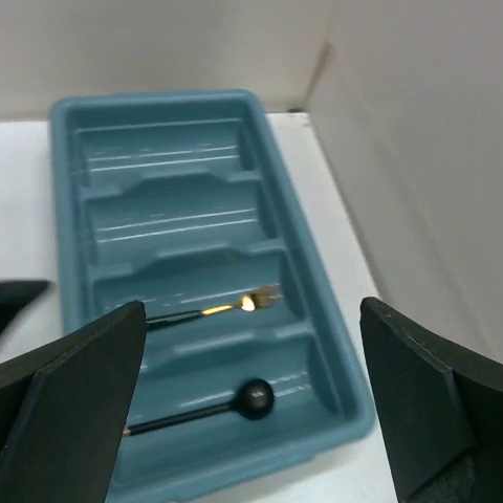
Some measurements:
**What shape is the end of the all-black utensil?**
Its end is rounded, like a small bowl or ball.

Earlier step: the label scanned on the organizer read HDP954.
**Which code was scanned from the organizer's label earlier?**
HDP954

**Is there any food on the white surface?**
No, there is no food to be seen on it.

**The teal tray @ x=291, y=225 within 900 millimetres of the fingers' ends? (Y/N)**
Y.

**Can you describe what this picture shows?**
A blue-green plastic tray with several compartments sits on a white surface, holding a gold-and-dark fork and a black spoon-like utensil, with dark gripper fingers in the foreground.

